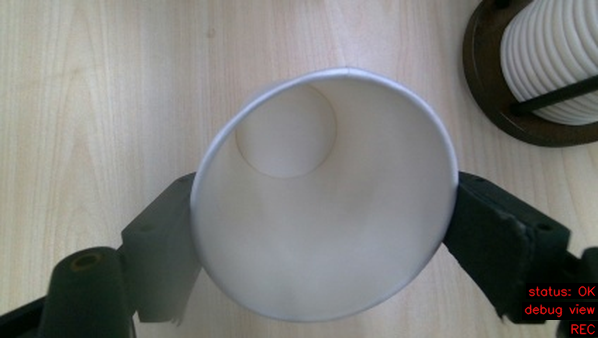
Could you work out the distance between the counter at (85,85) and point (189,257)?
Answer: 15.8 cm
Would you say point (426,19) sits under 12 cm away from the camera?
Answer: no
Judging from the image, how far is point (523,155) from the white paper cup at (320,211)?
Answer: 13.5 cm
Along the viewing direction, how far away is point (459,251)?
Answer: 8.6 cm
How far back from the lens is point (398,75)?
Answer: 18.2 cm
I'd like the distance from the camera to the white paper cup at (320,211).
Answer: 13.0 cm
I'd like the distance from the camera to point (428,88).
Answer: 18.2 cm
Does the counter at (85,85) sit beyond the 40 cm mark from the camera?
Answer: no
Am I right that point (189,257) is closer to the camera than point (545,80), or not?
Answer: yes
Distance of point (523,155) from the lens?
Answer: 17.9 cm
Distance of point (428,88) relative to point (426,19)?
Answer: 4.4 cm
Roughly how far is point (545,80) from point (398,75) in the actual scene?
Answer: 7.1 cm
